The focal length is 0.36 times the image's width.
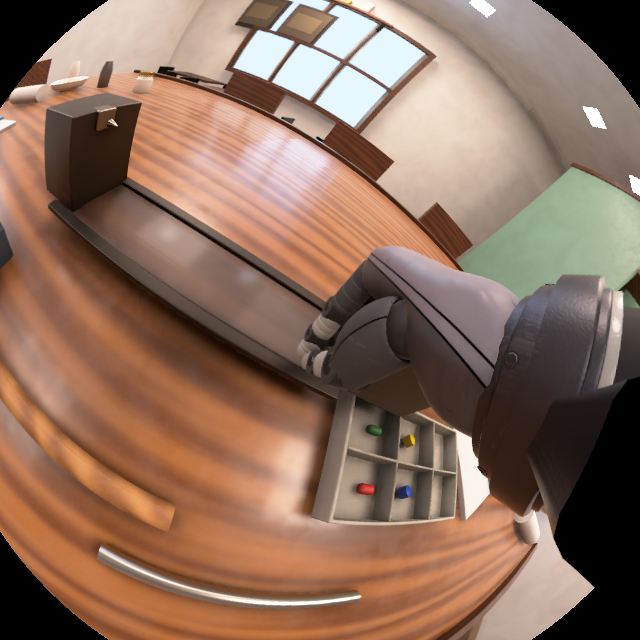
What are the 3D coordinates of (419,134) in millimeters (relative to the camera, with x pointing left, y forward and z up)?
(-1471, 2417, 2743)

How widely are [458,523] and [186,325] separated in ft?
1.569

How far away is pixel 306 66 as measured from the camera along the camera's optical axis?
6.077 ft

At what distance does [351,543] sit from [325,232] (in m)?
0.457

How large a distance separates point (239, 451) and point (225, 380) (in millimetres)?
60

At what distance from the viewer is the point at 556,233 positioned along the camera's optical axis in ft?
4.171

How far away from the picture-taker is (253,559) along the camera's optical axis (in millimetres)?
104

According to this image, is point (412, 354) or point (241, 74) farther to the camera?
point (241, 74)

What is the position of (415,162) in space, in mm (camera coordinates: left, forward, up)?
(-1463, 2760, 2414)

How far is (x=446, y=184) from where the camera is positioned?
112.41 inches

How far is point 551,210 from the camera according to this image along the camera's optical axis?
1361 mm

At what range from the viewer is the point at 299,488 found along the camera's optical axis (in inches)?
6.34

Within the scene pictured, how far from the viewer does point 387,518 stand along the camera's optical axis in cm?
15.7

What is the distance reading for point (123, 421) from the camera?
0.112 m

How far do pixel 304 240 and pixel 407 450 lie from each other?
1.106 feet

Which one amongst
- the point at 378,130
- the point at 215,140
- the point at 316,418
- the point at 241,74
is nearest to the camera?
the point at 316,418

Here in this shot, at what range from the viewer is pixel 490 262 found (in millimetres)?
2025

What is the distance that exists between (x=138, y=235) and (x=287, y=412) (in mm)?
215

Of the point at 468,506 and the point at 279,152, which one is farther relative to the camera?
the point at 279,152

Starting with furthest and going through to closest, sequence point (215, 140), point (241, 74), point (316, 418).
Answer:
point (241, 74), point (215, 140), point (316, 418)

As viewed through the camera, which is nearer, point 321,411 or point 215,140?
point 321,411

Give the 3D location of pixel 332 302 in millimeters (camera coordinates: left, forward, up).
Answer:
(-8, 146, 11)

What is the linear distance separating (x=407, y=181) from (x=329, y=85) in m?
1.966
